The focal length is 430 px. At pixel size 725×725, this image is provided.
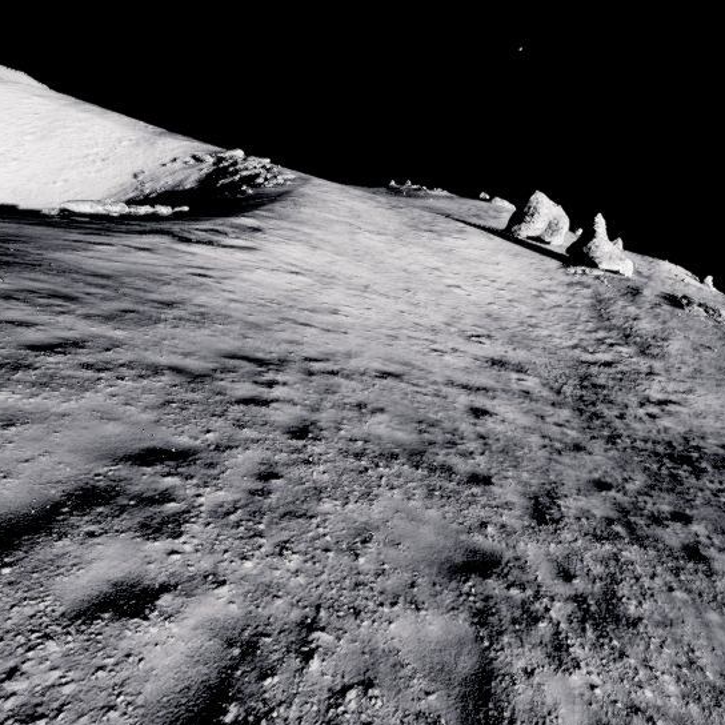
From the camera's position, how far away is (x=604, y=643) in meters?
4.86

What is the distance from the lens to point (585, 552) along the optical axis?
658 cm

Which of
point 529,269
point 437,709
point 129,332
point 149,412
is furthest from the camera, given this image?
point 529,269

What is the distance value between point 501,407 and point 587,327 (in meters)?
24.1

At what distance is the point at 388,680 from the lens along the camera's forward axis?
349 centimetres

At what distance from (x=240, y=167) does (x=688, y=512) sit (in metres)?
55.3

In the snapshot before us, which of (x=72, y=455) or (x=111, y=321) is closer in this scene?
(x=72, y=455)

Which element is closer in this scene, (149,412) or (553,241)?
(149,412)

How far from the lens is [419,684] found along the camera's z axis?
3.56 metres

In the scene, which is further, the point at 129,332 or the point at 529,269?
the point at 529,269

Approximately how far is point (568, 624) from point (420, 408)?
5433mm

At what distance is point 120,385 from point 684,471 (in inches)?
605

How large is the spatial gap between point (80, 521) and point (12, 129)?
269ft

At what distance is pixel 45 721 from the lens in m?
2.48

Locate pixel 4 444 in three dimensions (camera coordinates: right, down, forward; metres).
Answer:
(-3.67, 0.83, 4.29)

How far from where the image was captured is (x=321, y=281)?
1954 cm

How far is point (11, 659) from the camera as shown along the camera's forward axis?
268 centimetres

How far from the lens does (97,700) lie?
2.66 m

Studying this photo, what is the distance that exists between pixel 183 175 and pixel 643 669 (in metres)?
63.6

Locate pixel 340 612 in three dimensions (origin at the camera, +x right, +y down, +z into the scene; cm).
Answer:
(-20, 224, 392)

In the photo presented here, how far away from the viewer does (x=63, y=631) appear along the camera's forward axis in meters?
2.94

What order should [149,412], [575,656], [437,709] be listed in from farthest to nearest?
1. [149,412]
2. [575,656]
3. [437,709]

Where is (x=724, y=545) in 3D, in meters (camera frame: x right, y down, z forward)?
(7.14, 3.60, 8.80)
